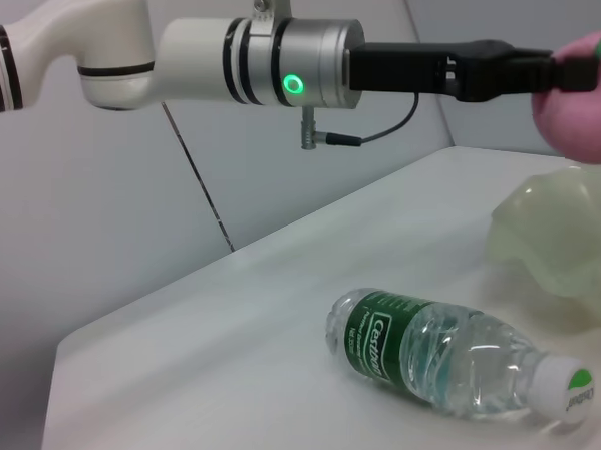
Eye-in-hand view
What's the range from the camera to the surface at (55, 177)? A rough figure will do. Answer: Approx. 0.76 metres
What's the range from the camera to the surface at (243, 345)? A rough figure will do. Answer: Approx. 0.55 metres
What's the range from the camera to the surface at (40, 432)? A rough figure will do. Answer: Approx. 0.81 metres
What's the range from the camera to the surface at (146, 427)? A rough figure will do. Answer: Approx. 0.49 metres
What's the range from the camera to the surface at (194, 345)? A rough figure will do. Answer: Approx. 0.59 metres
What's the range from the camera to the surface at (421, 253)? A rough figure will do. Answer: Approx. 0.59 metres
